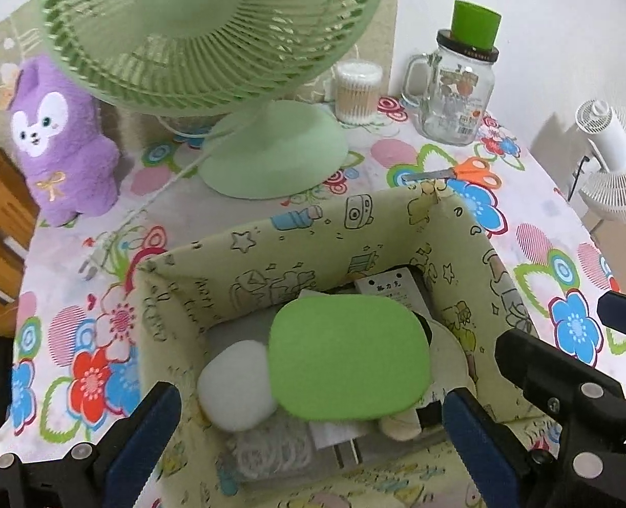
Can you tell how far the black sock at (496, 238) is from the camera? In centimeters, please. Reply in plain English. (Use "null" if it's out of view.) null
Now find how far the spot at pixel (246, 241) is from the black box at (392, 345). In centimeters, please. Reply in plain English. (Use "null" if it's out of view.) null
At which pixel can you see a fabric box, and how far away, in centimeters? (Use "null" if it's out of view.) (307, 245), 18.1cm
